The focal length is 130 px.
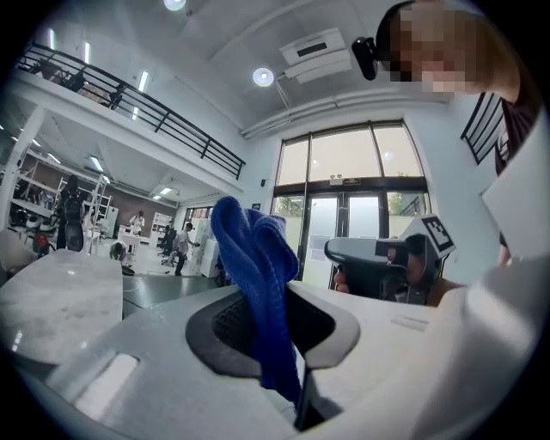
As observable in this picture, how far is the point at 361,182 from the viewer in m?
2.310

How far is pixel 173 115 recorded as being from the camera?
6.941 feet

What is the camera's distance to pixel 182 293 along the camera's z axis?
1866mm

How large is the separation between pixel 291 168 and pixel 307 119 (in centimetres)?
158.4

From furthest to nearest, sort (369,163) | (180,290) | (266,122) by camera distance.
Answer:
(266,122)
(369,163)
(180,290)

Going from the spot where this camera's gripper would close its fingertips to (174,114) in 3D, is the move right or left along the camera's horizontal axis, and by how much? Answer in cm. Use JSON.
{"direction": "left", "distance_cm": 226.8}

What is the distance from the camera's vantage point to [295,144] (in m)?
3.626

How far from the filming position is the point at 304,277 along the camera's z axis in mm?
2545

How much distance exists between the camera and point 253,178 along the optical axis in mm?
3672

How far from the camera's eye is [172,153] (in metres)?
2.145

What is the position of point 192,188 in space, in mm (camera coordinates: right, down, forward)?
(-2862, -1072, 4181)

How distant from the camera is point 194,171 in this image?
2.641m

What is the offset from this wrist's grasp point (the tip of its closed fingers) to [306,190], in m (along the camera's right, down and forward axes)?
(0.797, -0.715, 2.844)

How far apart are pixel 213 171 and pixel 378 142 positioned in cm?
404.9

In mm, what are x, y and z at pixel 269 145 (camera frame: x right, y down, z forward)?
(-79, -2259, 3717)

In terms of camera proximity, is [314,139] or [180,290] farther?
[314,139]

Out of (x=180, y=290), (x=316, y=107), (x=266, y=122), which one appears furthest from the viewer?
(x=266, y=122)

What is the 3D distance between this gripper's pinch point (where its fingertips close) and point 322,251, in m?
2.658

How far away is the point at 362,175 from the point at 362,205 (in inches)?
27.40

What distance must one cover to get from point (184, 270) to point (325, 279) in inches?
160.35

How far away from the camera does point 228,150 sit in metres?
3.540

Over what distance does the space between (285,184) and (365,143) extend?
89.62 inches

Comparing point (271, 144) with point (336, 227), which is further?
point (271, 144)

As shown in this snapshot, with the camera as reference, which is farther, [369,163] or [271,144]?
[271,144]

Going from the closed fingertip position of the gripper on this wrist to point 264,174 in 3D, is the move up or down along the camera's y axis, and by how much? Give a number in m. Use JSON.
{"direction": "up", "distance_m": 1.261}

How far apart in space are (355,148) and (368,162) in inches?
20.92

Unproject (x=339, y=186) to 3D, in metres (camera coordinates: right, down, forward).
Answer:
(1.430, -0.694, 2.554)
